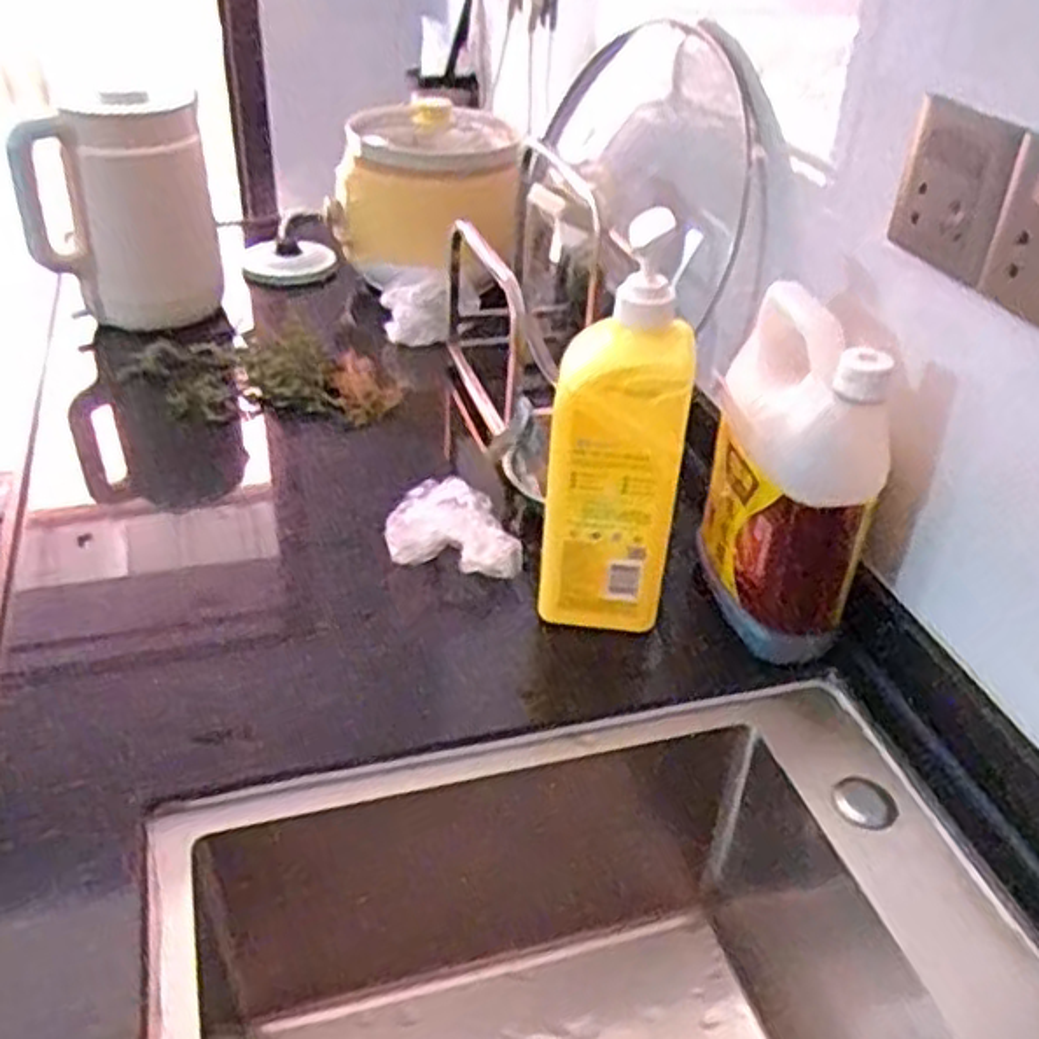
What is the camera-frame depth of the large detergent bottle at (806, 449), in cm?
67.6
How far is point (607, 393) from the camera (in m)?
0.632
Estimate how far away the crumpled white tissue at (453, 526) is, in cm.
77.5
